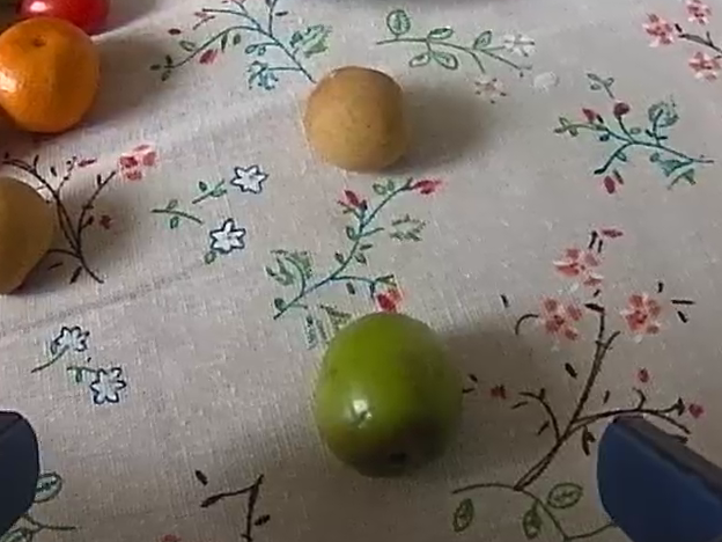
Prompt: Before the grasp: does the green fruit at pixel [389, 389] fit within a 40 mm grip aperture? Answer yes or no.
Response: yes

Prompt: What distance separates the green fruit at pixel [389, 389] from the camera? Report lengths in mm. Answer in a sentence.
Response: It's about 162 mm away.

